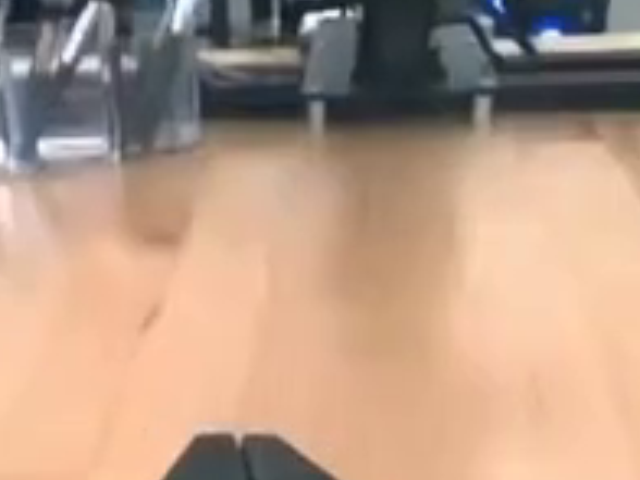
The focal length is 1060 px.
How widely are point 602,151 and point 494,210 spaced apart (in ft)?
0.363

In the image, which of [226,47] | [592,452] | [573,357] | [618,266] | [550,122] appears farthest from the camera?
[226,47]

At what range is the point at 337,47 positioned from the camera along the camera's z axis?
2.440ft

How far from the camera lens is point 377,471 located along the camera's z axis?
382mm

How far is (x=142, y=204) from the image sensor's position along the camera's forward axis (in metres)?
0.620

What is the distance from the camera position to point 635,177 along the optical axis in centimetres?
63.4

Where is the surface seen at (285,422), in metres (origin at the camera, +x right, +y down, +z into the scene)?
(-0.014, 0.071, 0.410)

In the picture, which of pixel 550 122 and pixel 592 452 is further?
pixel 550 122

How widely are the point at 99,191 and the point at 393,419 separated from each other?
0.301m

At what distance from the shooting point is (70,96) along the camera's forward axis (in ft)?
2.174

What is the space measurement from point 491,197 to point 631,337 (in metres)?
0.163

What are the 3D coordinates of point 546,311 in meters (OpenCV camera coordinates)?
(0.098, 0.033, 0.493)

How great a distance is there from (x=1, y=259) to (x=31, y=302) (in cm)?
5.7

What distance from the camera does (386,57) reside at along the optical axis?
74.3cm

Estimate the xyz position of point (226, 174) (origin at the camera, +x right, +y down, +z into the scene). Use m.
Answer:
(-0.060, -0.040, 0.661)

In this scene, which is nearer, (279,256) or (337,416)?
(337,416)

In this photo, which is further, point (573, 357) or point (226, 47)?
point (226, 47)

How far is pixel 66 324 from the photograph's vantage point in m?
0.484

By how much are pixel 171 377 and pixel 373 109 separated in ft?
1.177

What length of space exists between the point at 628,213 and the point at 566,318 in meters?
0.126

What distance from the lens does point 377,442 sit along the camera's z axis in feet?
1.309

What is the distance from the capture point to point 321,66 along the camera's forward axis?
74.3 cm

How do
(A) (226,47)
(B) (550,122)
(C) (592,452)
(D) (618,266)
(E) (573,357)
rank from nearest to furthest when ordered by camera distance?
(C) (592,452) → (E) (573,357) → (D) (618,266) → (B) (550,122) → (A) (226,47)
